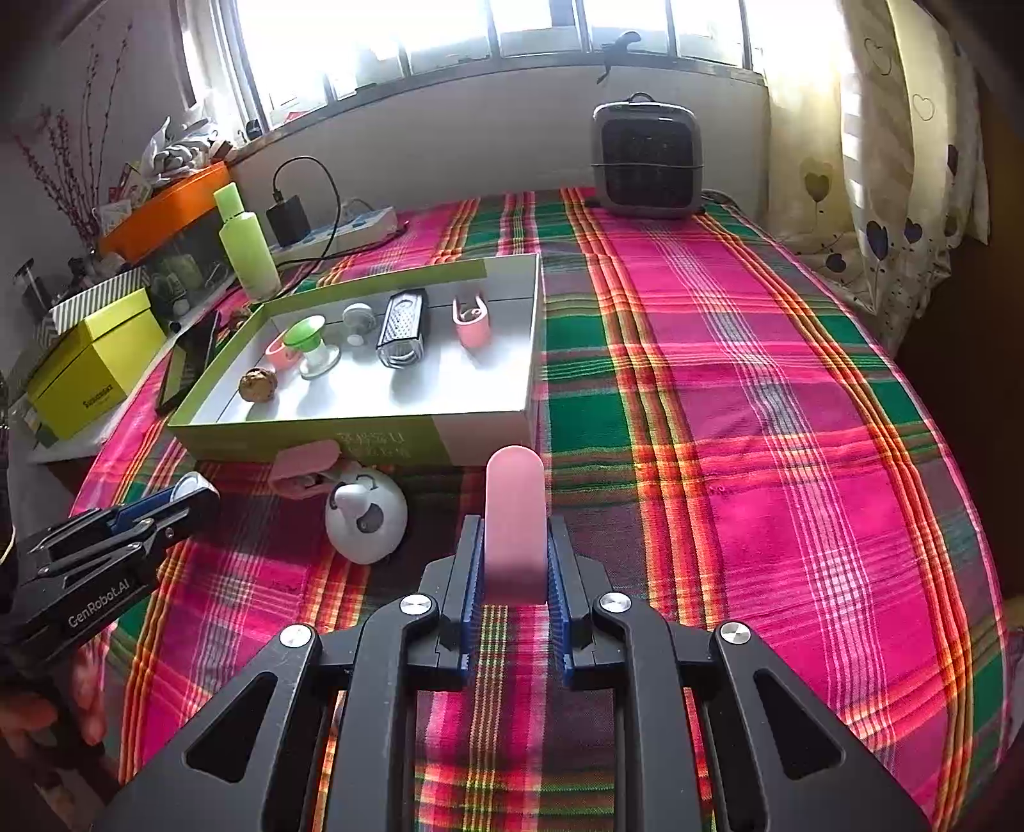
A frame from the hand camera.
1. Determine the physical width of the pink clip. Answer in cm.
My estimate is 1.7 centimeters.
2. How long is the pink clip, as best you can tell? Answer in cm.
I'd say 4.7 centimeters.
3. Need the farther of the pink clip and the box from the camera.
Farther: the box
